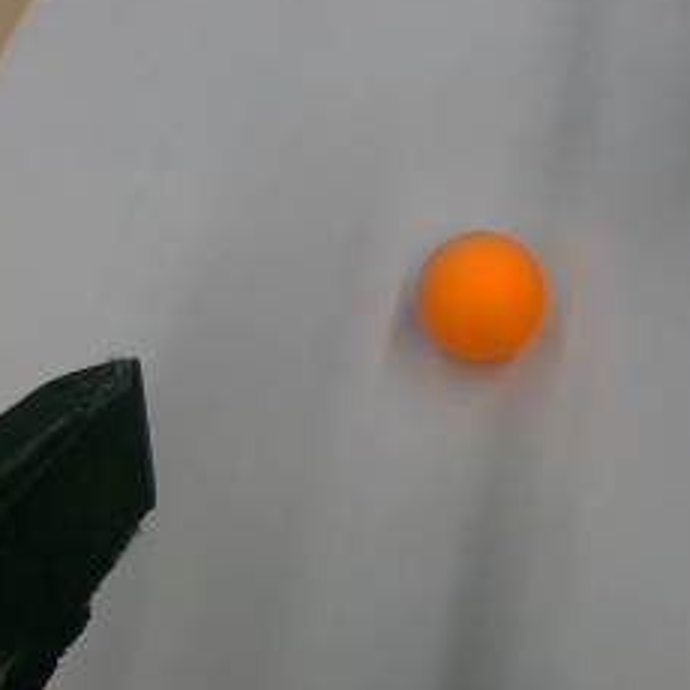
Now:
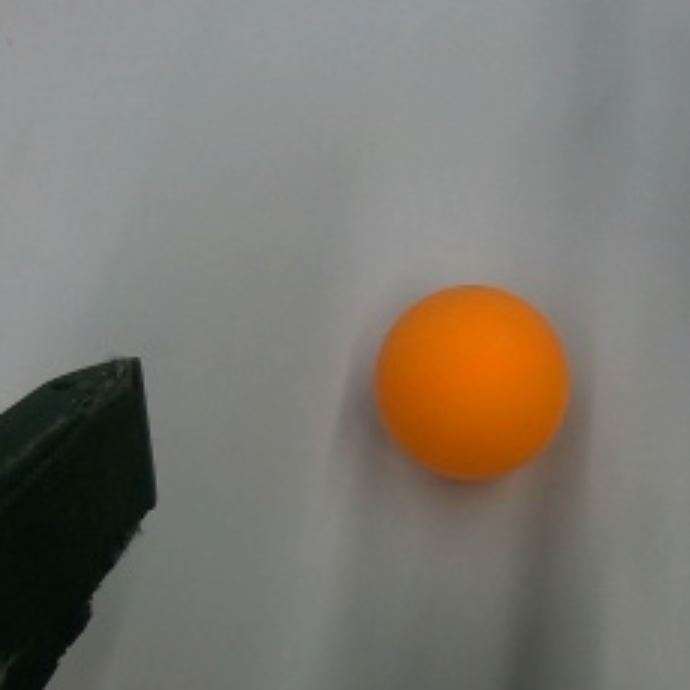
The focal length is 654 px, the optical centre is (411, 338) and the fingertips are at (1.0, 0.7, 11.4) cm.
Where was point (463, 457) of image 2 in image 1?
[471, 346]
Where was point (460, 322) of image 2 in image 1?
[470, 254]
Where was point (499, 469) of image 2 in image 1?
[496, 352]
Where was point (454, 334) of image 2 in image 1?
[466, 261]
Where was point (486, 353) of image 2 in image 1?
[488, 279]
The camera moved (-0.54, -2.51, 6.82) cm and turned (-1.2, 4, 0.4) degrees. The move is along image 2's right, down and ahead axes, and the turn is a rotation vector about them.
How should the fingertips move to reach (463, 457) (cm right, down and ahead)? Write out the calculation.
In image 1: (471, 346)
Lens distortion: small
Without the rotation = (471, 346) rotated by (1.2, -4, -0.4) degrees = (425, 332)
Shift in y = 332 - 457 = -125 px
Pixels from centre = 332 - 338 = -6 px
Depth = (focal length · move down - pixels from centre · move ahead) / shift = (654 · (-2.51) - (-6) · 6.82) / (-125) = (-1641.54 - (-40.92)) / (-125) = -1600.62 / (-125) = 12.8 cm
Right of the camera = (x - centre x) · depth / focal length = (463 - 411) · 12.8 / 654 = 1.0 cm
Down from the camera = (y - centre y) · depth / focal length = (457 - 338) · 12.8 / 654 = 2.3 cm
From the fingertips = (right, down, depth) - fingertips = (1.0, 2.3, 12.8) - (1.0, 0.7, 11.4) = (0.0, 1.6, 1.4) cm
Would closing now pinch that exact spot? no
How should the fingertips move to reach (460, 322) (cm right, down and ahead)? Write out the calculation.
In image 1: (470, 254)
Lens distortion: small
Without the rotation = (470, 254) rotated by (1.2, -4, -0.4) degrees = (424, 240)
Shift in y = 240 - 322 = -82 px
Pixels from centre = 240 - 338 = -98 px
Depth = (focal length · move down - pixels from centre · move ahead) / shift = (654 · (-2.51) - (-98) · 6.82) / (-82) = (-1641.54 - (-668.36)) / (-82) = -973.18 / (-82) = 11.9 cm
Right of the camera = (x - centre x) · depth / focal length = (460 - 411) · 11.9 / 654 = 0.9 cm
Down from the camera = (y - centre y) · depth / focal length = (322 - 338) · 11.9 / 654 = -0.3 cm
From the fingertips = (right, down, depth) - fingertips = (0.9, -0.3, 11.9) - (1.0, 0.7, 11.4) = (-0.1, -1.0, 0.5) cm
Would closing now pinch that exact spot? maybe
